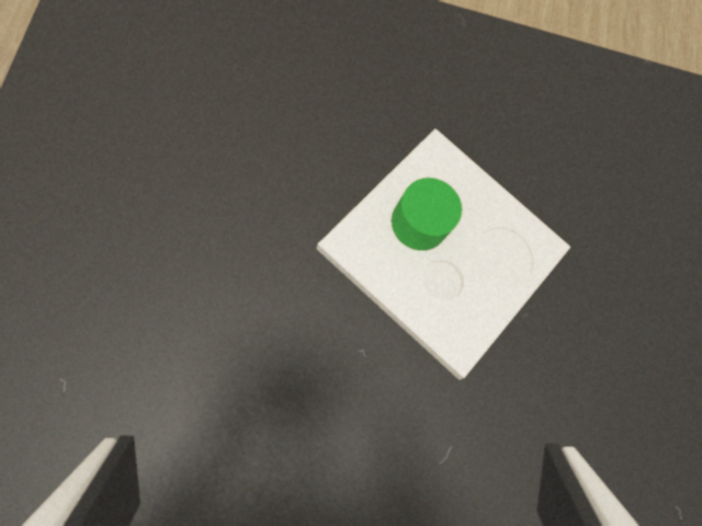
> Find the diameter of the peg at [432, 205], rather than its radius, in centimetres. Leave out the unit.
4.1
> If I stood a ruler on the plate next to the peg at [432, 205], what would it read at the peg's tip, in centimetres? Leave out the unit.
3.0
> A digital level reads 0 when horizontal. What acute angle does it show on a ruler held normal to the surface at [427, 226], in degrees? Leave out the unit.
90
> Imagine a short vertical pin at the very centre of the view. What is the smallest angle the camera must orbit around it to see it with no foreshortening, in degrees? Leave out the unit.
69
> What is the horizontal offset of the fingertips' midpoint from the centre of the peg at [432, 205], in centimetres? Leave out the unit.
19.0
